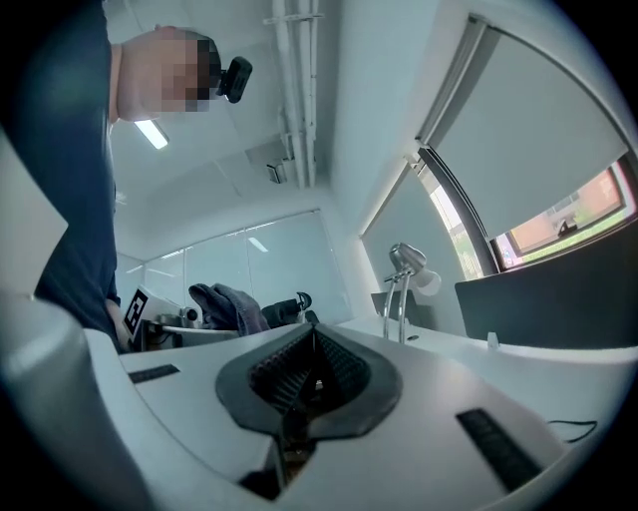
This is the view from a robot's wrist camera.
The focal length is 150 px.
### Taking 3 ft as the threshold, is pixel column 333, row 254 beyond it from the camera?
yep

### In this picture, how far from the camera is pixel column 324, row 259?
7.1 ft

### Roughly how far is pixel column 324, row 234 from pixel column 333, row 254 in the actual scene?
1.1 ft

### Could you estimate how far pixel column 214, row 167 is from the camera?
8.4 ft

### How far back from the lens is pixel column 191, row 235?
7.6 ft

### what depth is pixel column 199, row 238 at
7.5 ft

### Guess how far pixel column 324, row 234 is from the lens.
7.4 ft

